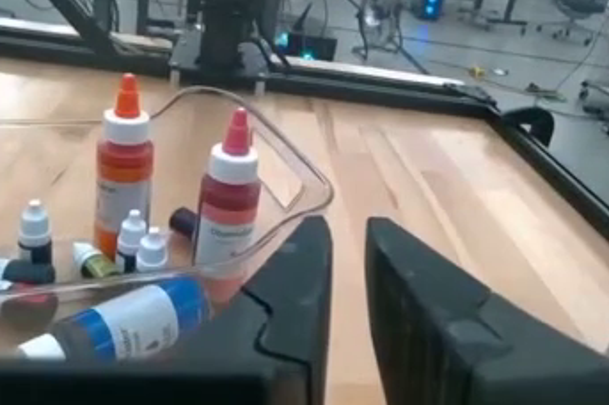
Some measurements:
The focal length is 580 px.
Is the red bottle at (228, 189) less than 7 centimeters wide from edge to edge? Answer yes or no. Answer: Yes.
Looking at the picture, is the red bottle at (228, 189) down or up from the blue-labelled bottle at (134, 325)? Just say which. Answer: Up.
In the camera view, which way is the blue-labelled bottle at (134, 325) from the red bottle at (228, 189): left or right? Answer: Left.
